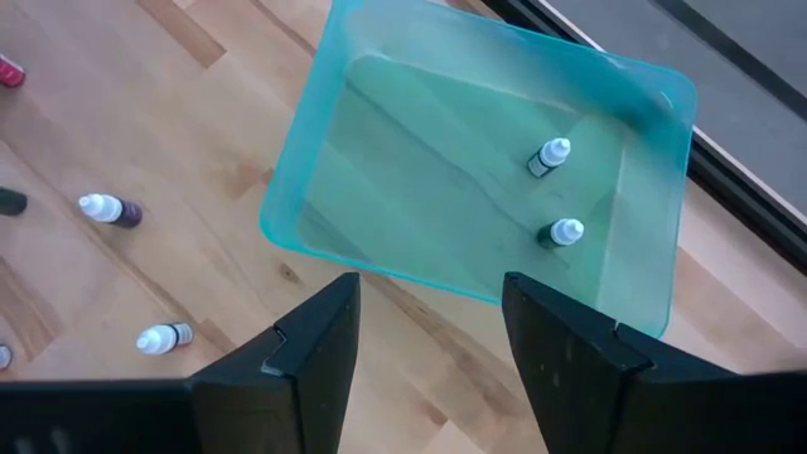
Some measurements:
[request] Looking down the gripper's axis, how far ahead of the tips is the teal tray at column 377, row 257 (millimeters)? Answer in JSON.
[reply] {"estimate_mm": 184}
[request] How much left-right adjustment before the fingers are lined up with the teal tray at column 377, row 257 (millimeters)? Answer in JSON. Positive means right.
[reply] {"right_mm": -29}
